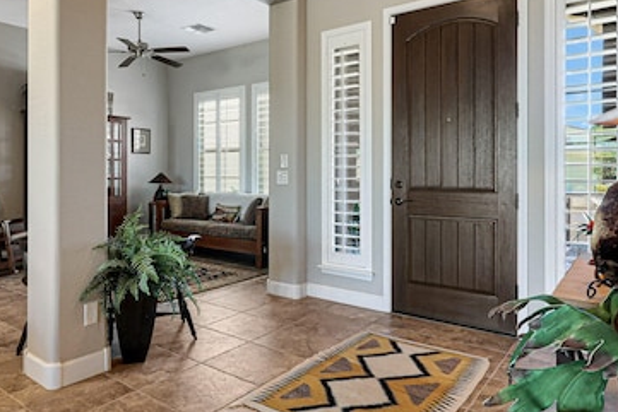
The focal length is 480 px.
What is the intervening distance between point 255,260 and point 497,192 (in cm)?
317

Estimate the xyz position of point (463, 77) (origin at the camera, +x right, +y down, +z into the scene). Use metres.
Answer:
(1.11, -0.96, 3.65)

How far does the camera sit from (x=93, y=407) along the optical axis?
2.28m

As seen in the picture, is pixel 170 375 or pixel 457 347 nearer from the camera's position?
pixel 170 375

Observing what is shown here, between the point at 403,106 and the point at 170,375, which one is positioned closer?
the point at 170,375

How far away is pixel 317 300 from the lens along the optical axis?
14.3ft

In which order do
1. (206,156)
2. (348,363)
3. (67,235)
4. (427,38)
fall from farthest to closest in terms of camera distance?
1. (206,156)
2. (427,38)
3. (348,363)
4. (67,235)

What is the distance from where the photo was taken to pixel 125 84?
7453 mm

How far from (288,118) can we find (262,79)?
10.5 feet

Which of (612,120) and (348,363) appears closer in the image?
(612,120)

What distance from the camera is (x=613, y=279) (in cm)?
181

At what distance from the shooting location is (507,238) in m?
3.59

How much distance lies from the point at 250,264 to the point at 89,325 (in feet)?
12.0

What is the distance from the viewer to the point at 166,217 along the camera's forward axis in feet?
23.7

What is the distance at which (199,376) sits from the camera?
8.83 ft

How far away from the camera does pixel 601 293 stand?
1.80 m

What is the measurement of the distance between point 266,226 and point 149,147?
10.5 ft

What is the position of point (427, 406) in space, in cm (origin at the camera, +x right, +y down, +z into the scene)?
(55, 96, 249)

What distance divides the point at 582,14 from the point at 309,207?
2454 mm

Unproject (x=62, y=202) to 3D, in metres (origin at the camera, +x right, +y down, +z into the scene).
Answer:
(-1.29, -0.02, 2.39)

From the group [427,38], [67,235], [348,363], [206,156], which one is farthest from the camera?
[206,156]

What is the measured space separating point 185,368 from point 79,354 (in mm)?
597

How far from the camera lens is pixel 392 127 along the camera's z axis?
397 centimetres
